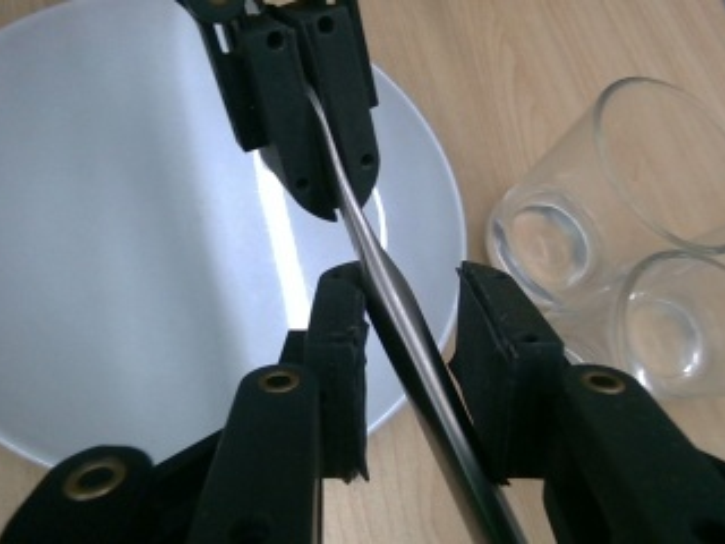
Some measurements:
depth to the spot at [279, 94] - 0.086 meters.
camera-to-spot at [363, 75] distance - 0.084 meters.
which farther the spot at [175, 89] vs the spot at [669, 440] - The spot at [175, 89].
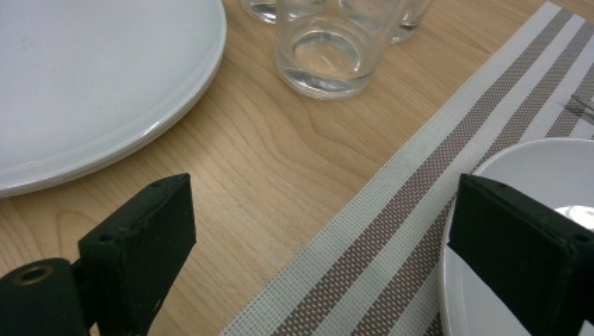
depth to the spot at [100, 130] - 0.139 meters.
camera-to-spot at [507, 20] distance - 0.259 meters.
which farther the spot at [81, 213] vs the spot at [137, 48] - The spot at [137, 48].
